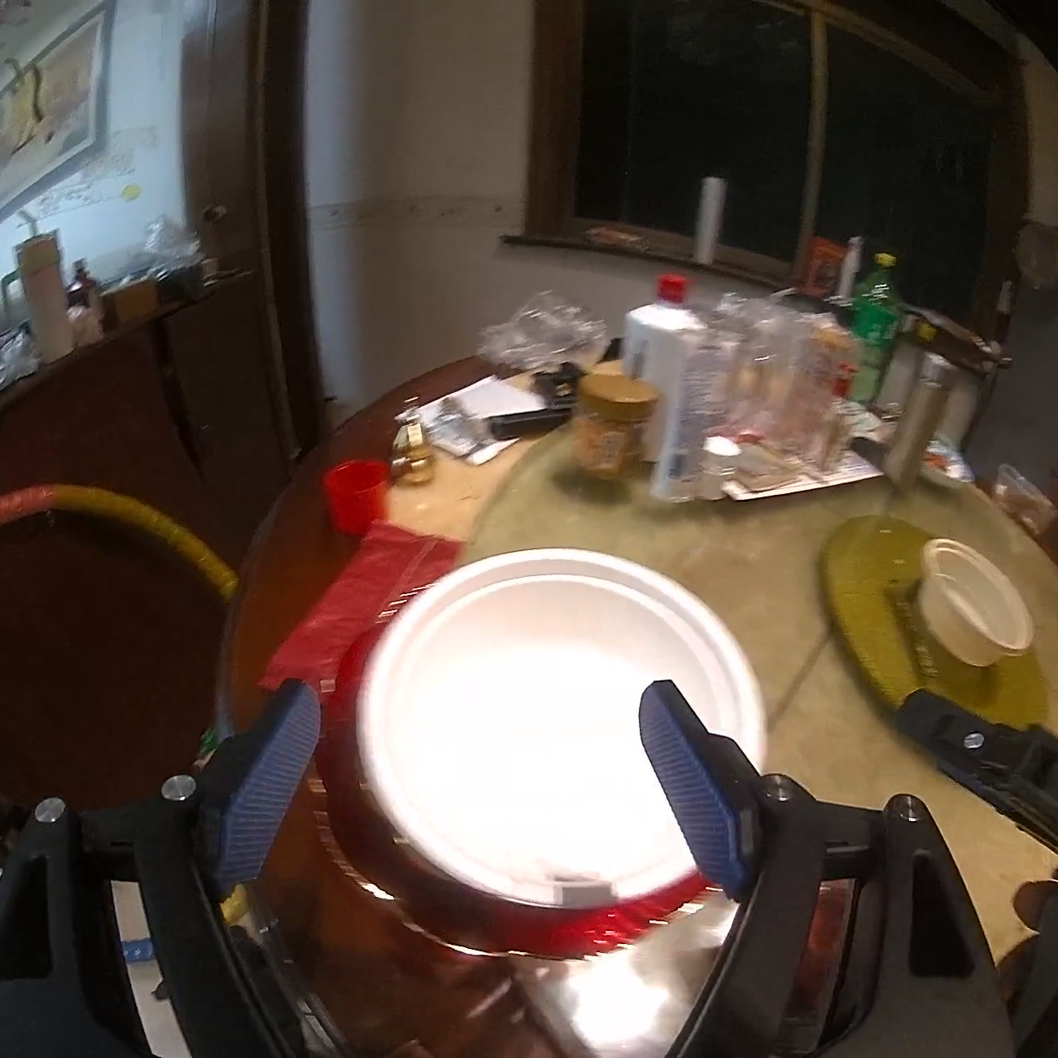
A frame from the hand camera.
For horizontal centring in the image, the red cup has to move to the right.
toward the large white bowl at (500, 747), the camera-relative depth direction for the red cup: closer
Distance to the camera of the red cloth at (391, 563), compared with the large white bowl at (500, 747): farther.
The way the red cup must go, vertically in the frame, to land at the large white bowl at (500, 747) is down.
